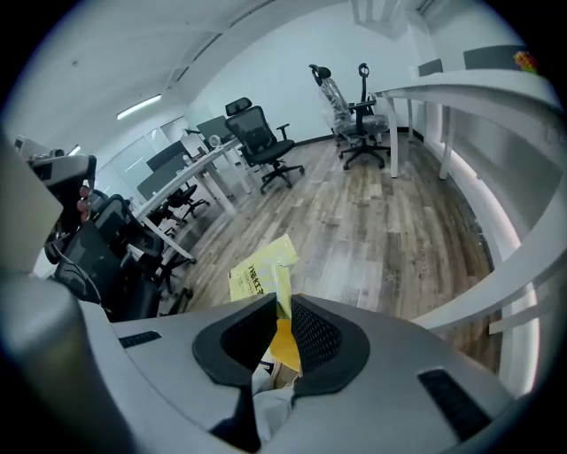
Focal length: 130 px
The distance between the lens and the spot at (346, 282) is 0.62 metres.
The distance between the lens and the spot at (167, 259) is 1.63 metres.
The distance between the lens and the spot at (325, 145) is 2.17 metres.
